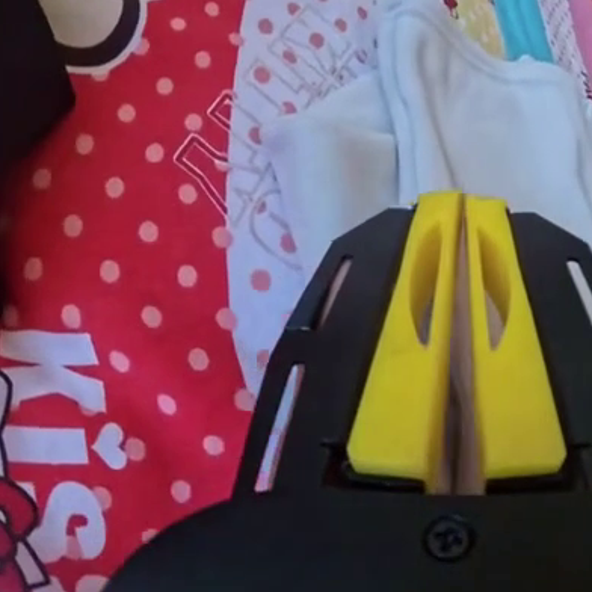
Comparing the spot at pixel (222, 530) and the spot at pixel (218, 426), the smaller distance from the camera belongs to the spot at pixel (222, 530).
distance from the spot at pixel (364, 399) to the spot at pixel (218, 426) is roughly 9.3 cm
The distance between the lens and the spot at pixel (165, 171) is 16.3 cm.
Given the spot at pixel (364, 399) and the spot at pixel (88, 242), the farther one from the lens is the spot at pixel (88, 242).
